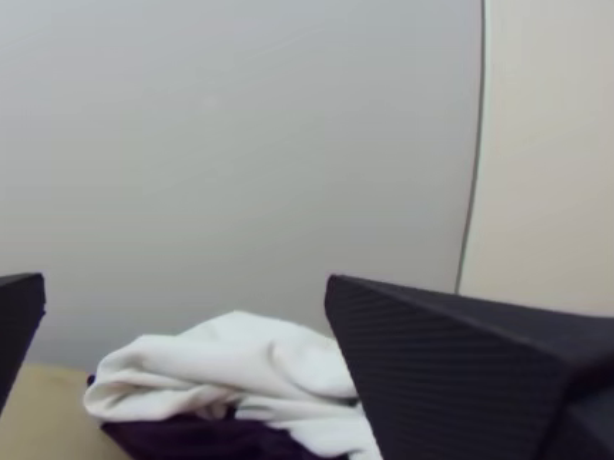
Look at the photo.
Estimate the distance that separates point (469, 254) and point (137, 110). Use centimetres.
58.1 cm.

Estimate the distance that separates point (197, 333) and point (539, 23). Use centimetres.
76.1 cm.

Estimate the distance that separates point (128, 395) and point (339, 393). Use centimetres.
15.6 cm.

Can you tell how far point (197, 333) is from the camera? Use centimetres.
44.5 cm.

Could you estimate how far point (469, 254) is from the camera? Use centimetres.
81.3 cm.

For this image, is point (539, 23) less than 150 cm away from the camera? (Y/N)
Y.

